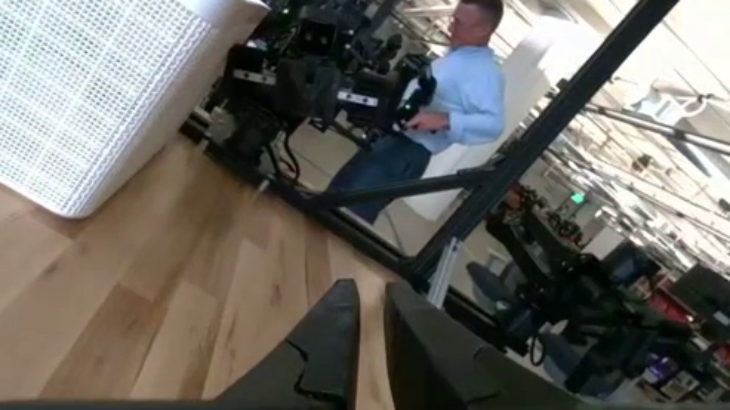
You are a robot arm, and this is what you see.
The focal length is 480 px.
Query: Camera distance of pixel (579, 9)? Answer in centimeters. Roughly is fine. Spell it out.
Result: four hundred ninety-two centimetres
Query: Looking at this photo, is pixel (345, 111) or pixel (624, 111) farther from where the picture was taken?
Result: pixel (624, 111)
Query: What is the Euclidean distance between pixel (558, 62) and pixel (601, 0)? Answer in centimeters. Roughly is fine. Spell it out.
Result: seventy centimetres
Query: How far away from the viewer does pixel (558, 62) sit? Answer in centimeters. Roughly is fine. Spell it out.
Result: four hundred sixty-six centimetres
Query: Guess how far pixel (684, 188) is from the lens. Answer in centimeters. Roughly is fine. Spell it out.
Result: four hundred ninety-three centimetres
Query: Where along the depth axis is pixel (729, 56), counting from the camera? Answer in centimeters. Roughly is fine. Spell it out.
Result: four hundred twenty centimetres
